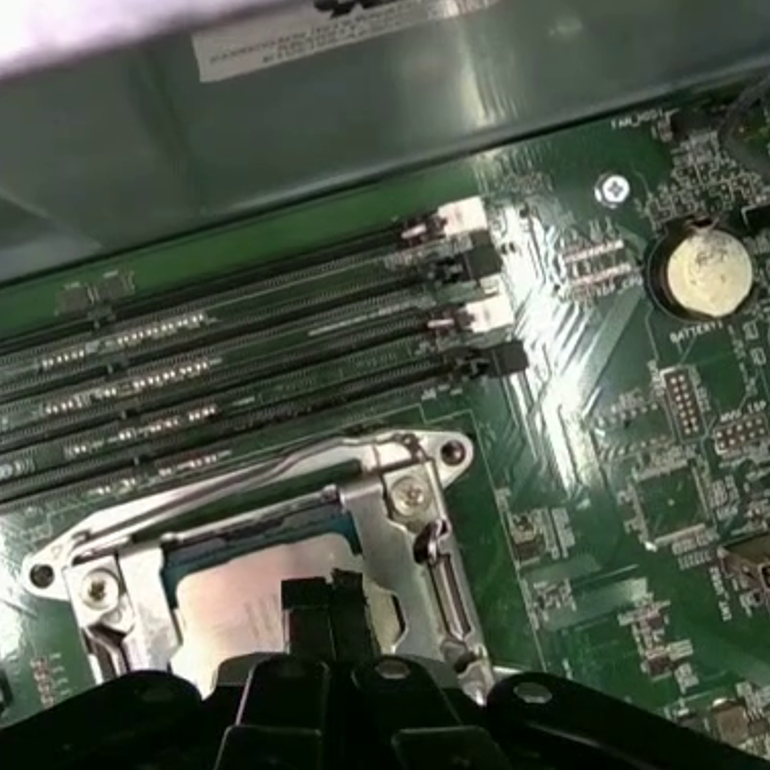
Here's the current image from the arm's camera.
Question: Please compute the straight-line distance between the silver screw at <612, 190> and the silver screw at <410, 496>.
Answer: 8.2 cm

